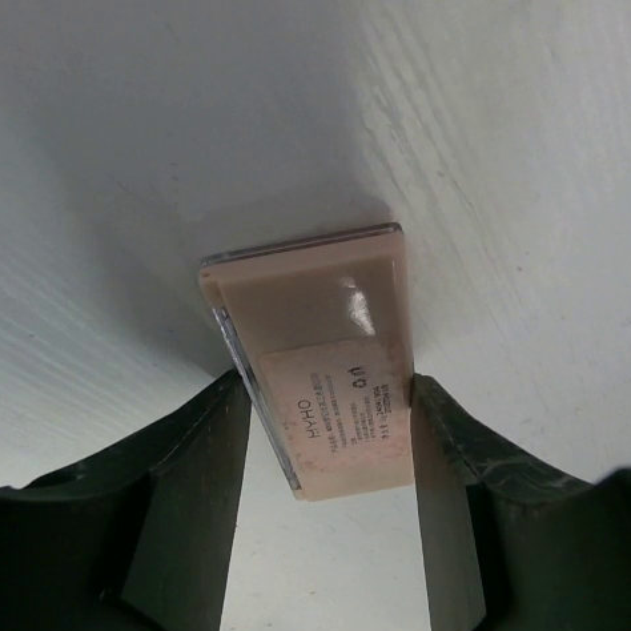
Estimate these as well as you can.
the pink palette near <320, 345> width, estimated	4.3 centimetres
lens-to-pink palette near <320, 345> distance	12.8 centimetres
